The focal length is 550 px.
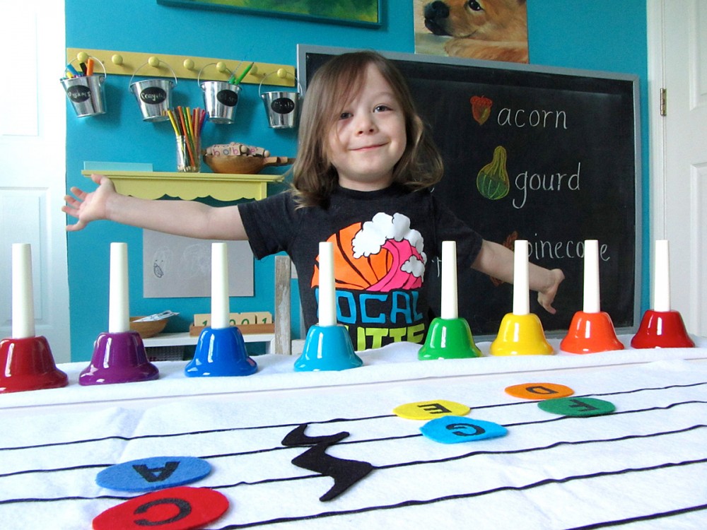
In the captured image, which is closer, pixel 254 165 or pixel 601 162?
pixel 254 165

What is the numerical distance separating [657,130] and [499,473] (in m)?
2.29

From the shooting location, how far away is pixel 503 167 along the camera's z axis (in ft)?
6.43

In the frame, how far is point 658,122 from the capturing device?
217 cm

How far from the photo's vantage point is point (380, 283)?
89 cm

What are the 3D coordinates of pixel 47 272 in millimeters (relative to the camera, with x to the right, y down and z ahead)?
(-1089, 26, 1948)

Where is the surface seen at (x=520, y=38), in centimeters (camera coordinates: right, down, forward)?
(61, -83, 201)

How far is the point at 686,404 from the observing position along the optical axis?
40cm

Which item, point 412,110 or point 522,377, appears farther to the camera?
point 412,110

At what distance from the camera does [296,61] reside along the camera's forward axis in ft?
5.96

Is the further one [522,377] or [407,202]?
[407,202]

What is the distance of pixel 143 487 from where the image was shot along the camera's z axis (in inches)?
10.3

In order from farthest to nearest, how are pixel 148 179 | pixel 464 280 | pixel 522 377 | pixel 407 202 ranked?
1. pixel 464 280
2. pixel 148 179
3. pixel 407 202
4. pixel 522 377

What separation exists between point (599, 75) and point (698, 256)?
2.61ft

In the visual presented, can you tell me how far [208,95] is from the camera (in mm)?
1666

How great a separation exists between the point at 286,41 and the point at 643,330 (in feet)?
5.12

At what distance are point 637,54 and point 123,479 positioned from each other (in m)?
2.46

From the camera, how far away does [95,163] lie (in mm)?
1683

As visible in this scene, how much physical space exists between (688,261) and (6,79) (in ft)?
8.71

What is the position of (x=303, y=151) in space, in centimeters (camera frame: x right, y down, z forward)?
(-9, -21, 100)

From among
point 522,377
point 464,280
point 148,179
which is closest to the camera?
point 522,377

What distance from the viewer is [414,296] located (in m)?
0.91

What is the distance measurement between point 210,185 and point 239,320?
434 mm
